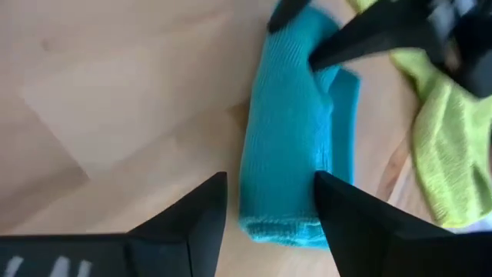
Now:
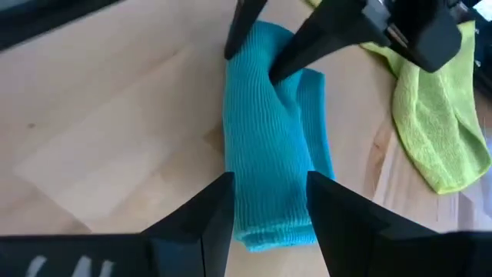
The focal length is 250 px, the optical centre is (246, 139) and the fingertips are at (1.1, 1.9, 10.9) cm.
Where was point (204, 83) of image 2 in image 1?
[238, 54]
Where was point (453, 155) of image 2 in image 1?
[462, 191]
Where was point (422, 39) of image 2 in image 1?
[480, 62]
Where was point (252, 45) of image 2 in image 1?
[298, 27]
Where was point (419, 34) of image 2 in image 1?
[478, 56]
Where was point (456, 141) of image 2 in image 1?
[467, 179]
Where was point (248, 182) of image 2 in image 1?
[267, 167]
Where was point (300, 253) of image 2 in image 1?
[301, 255]
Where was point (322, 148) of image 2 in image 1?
[346, 152]
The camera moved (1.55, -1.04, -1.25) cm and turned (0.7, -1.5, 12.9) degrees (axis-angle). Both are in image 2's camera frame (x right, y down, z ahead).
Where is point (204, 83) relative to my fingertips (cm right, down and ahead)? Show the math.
Match in image 1: (238, 54)
Lens distortion: small
Corrected for the turn = (238, 54) rotated by (-0.7, 1.5, -12.9) degrees = (226, 61)
Shift in x = 226 − 204 = 22 px
Pixels from centre = 226 − 246 = -20 px
Depth = (focal length × move right − pixels from centre × move ahead) / shift = (250 × 1.55 − (-20) × (-1.25)) / 22 = (387.5 − 25) / 22 = 362.5 / 22 = 16.5 cm
Right of the camera = (x − centre x) × depth / focal length = (204 − 246) × 16.5 / 250 = -2.8 cm
Down from the camera = (y − centre y) × depth / focal length = (83 − 139) × 16.5 / 250 = -3.7 cm
Offset = (right, down, depth) − fingertips = (-2.8, -3.7, 16.5) − (1.1, 1.9, 10.9) = (-3.9, -5.6, 5.6) cm
Between the fingers? no
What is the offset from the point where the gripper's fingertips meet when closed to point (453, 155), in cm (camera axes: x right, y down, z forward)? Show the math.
Match in image 1: (462, 191)
Lens distortion: small
Corrected for the turn = (462, 191) rotated by (-0.7, 1.5, -12.9) degrees = (481, 144)
Shift in x = 481 − 453 = 28 px
Pixels from centre = 481 − 246 = 235 px
Depth = (focal length × move right − pixels from centre × move ahead) / shift = (250 × 1.55 − 235 × (-1.25)) / 28 = (387.5 − (-293.75)) / 28 = 681.25 / 28 = 24.3 cm
Right of the camera ≈ 20.4 cm
Down from the camera ≈ 1.5 cm
Offset = (right, down, depth) − fingertips = (20.4, 1.5, 24.3) − (1.1, 1.9, 10.9) = (19.3, -0.4, 13.4) cm
Between the fingers? no
